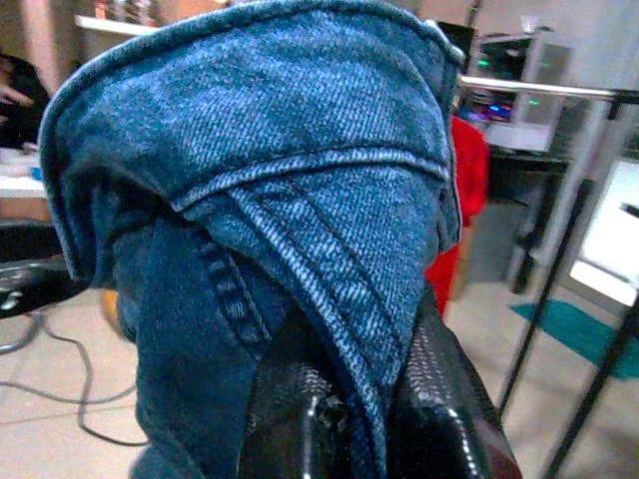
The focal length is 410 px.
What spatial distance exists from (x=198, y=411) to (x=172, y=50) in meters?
0.093

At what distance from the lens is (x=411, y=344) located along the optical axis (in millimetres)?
63

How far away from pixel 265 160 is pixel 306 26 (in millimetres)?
26

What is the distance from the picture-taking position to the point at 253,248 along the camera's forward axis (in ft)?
0.224

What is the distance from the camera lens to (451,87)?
110 millimetres

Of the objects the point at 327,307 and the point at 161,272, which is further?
the point at 161,272

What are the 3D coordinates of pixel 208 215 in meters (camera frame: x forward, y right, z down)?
(0.075, -0.021, -0.003)

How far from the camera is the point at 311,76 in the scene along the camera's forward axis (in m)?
0.072

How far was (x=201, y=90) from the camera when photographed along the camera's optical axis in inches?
2.81

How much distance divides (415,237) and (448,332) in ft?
0.066

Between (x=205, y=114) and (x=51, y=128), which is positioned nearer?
(x=205, y=114)

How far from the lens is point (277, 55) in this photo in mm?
72

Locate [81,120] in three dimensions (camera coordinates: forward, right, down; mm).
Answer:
(85, -51, -24)

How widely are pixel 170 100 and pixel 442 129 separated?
6.4cm

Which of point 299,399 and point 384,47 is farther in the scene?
point 384,47

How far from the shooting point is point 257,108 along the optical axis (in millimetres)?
71

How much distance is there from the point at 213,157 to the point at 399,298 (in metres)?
0.042

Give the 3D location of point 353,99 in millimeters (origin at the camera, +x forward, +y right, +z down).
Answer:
(74, 7, -25)

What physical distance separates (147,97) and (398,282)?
5.7 centimetres

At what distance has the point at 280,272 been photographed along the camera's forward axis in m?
0.065

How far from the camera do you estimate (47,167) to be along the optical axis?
0.103 metres
